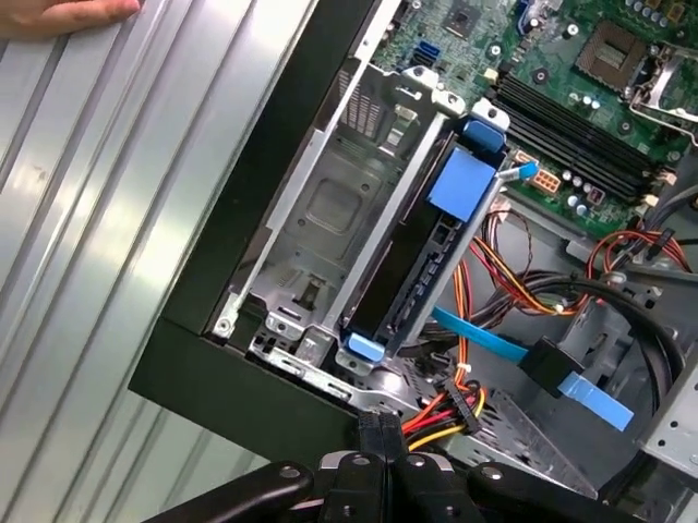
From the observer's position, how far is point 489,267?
0.278m

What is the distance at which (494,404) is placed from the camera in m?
0.333

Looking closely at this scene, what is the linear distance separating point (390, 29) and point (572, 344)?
258 millimetres

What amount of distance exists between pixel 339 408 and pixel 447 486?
0.092m

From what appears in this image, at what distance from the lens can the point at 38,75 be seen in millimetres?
332

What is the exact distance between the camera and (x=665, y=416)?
0.197 metres

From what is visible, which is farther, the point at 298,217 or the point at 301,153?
the point at 298,217

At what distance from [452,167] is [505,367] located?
0.235m

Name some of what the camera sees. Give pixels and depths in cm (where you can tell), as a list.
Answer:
- disk [420,274]: 19.8 cm
- blue flat cable [491,341]

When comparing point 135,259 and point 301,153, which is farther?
point 135,259

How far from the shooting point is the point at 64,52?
330mm

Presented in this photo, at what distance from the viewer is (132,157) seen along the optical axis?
34.2cm

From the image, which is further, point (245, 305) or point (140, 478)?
point (140, 478)

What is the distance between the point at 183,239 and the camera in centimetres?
35.0

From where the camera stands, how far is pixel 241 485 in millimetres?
97

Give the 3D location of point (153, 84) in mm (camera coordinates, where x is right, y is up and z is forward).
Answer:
(-154, 144, 336)

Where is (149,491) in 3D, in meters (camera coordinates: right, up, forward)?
(-0.174, -0.197, 0.373)

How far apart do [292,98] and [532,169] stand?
183 mm
